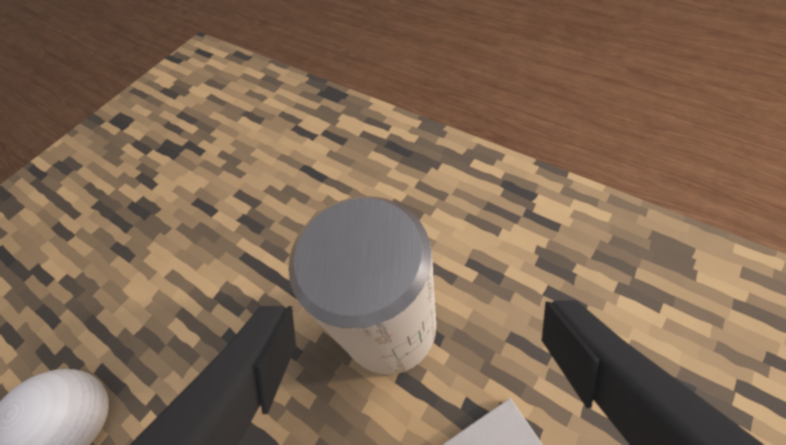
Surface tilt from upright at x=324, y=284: 90°
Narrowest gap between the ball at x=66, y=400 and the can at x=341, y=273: 15.8 cm
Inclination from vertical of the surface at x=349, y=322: 45°
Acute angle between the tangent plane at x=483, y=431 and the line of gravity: 90°
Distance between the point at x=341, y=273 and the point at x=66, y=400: 20.3 cm
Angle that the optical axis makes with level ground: 59°
